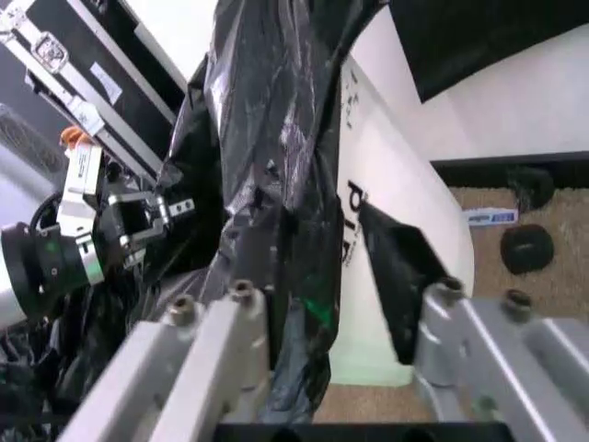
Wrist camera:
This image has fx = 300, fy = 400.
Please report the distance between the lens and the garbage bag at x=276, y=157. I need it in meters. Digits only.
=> 0.140
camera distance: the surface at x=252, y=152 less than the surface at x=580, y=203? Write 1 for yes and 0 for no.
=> 1
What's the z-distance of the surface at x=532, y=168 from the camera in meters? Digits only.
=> 0.451
